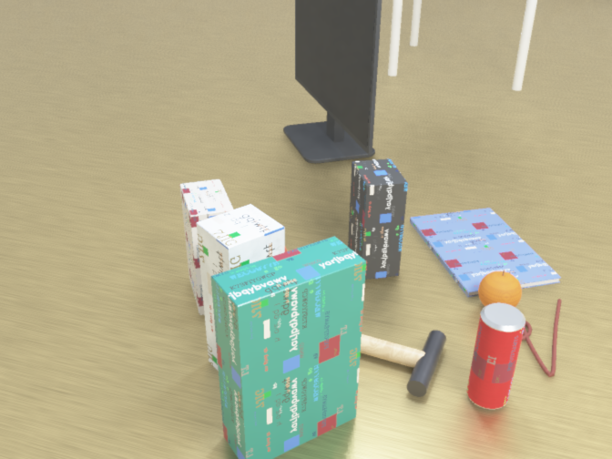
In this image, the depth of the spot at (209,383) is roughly 85.7 centimetres.
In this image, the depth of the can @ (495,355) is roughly 76.7 centimetres.
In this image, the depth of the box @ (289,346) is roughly 68.2 centimetres.
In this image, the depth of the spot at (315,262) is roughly 68.3 centimetres.
